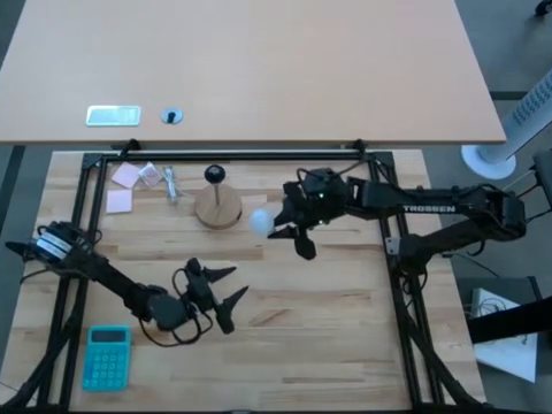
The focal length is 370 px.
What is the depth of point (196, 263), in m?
0.862
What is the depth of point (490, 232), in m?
0.684
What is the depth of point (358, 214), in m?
0.747
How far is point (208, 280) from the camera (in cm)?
87.7
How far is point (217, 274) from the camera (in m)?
0.863
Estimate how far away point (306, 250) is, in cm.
79.2
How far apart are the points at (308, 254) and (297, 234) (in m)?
0.056
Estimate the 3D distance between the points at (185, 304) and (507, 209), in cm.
66.5
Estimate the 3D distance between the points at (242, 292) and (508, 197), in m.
0.564
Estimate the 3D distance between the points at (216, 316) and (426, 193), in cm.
49.5
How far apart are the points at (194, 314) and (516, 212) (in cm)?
66.6
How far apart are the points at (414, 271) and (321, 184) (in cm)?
39.7
